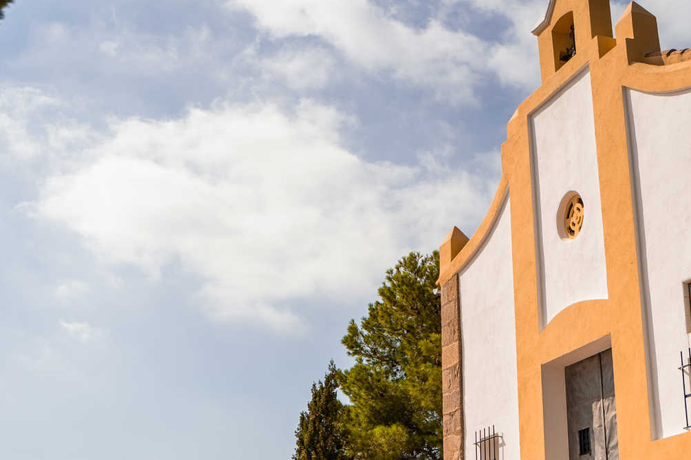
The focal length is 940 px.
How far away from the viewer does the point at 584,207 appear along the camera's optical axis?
10.7 m

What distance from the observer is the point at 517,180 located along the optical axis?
1195 centimetres

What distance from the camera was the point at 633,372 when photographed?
9226mm

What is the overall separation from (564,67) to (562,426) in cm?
427

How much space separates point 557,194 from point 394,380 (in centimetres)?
890

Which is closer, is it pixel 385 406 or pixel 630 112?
pixel 630 112

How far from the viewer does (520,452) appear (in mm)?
10805

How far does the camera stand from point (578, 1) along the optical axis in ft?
37.9

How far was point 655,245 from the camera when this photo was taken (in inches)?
369

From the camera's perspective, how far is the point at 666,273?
9.15 m

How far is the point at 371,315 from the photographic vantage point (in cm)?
1993

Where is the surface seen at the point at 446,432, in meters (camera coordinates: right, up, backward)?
(1.36, -2.73, -12.48)

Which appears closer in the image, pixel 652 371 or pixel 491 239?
pixel 652 371

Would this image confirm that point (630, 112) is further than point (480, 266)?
No

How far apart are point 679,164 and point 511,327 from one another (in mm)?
3231

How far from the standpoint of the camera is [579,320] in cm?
1028

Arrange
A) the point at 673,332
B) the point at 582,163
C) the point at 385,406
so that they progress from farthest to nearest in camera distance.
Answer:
1. the point at 385,406
2. the point at 582,163
3. the point at 673,332

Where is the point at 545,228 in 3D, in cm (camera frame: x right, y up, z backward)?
(241, 2, -1129)

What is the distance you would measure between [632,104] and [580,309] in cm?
227

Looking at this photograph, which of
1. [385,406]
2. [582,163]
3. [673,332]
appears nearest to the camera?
[673,332]

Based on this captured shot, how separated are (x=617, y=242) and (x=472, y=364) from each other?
3218mm

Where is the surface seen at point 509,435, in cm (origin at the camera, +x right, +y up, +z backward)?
(198, -248, -1117)

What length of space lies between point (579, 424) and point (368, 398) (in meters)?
8.81
